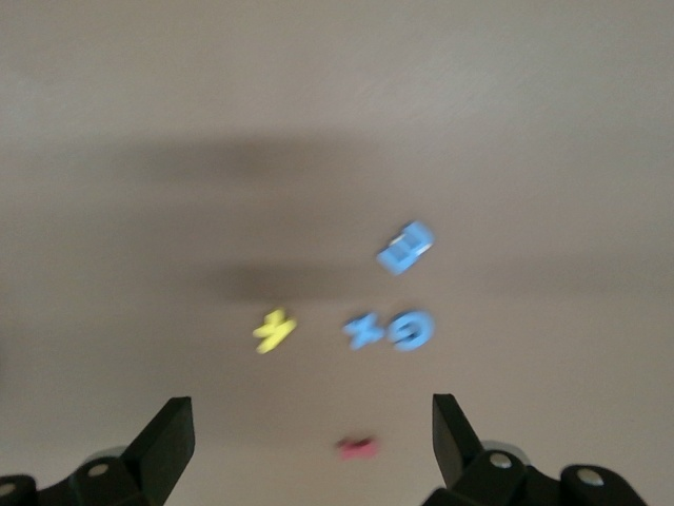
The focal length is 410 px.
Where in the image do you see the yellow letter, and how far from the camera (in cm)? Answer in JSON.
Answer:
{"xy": [276, 330], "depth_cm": 33.4}

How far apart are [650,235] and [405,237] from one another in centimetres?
18.8

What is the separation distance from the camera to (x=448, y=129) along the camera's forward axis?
0.29 meters

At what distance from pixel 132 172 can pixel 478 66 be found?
0.26 m

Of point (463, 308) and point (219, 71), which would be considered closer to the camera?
point (219, 71)

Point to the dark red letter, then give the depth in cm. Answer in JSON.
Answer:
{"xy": [357, 448], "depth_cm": 37.3}

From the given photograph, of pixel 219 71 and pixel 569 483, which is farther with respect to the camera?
pixel 219 71

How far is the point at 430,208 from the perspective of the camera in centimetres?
30.9

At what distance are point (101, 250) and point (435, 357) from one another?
0.945ft

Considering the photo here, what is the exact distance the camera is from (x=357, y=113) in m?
0.29

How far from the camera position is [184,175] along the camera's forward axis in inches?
12.03

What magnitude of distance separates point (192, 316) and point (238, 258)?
0.219ft

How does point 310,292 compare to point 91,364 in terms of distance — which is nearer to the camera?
point 310,292

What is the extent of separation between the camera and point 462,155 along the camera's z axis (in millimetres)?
296

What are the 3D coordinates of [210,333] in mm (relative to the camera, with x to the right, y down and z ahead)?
(-109, 67, 345)

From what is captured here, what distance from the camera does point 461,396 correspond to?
358 mm

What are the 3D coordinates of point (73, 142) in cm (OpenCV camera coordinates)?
(-19.8, -8.3, 30.0)

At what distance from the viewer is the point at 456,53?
27.6 centimetres

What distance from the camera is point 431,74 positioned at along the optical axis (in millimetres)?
280
